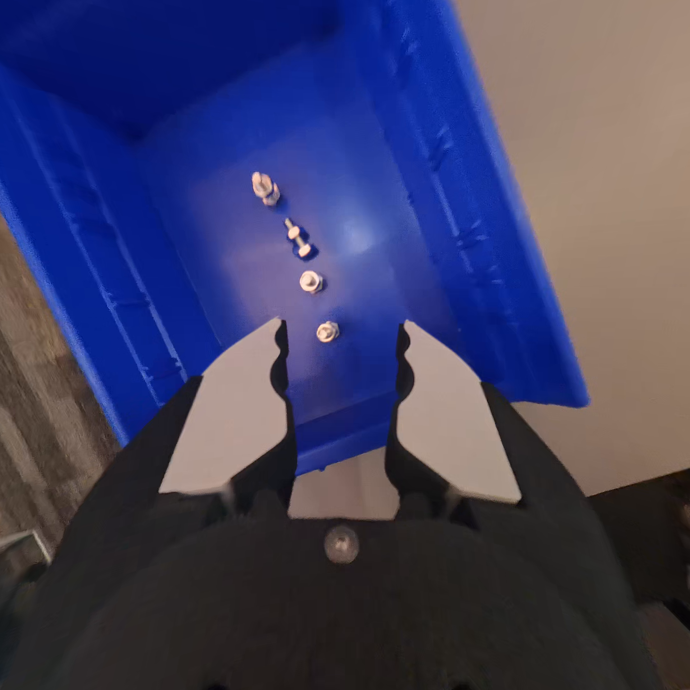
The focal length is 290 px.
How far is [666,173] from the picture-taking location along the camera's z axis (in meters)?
0.197

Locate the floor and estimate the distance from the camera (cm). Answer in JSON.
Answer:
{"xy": [37, 373], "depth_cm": 112.8}

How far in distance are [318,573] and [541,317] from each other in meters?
0.130

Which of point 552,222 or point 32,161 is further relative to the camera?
point 552,222

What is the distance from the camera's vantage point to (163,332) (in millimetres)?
190

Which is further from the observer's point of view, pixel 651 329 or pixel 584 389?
pixel 651 329

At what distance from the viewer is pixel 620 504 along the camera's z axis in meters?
0.279

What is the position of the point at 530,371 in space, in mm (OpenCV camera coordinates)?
(96, 13, 150)

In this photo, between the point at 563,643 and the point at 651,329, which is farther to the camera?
the point at 651,329

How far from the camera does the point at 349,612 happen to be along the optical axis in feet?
0.138

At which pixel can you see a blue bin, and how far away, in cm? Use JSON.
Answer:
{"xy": [467, 209], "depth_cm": 14.6}

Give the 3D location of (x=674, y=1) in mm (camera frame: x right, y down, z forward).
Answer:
(209, -218, 184)

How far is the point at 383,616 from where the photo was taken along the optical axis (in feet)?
0.137

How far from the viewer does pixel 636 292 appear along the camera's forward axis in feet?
0.685

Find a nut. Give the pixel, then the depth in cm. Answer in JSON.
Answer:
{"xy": [327, 331], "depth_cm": 20.8}

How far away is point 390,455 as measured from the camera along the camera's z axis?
0.245 feet

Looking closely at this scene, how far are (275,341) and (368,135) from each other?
0.185 meters

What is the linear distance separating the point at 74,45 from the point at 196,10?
0.228 feet

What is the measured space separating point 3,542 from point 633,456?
6.692 feet

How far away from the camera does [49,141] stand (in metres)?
0.163
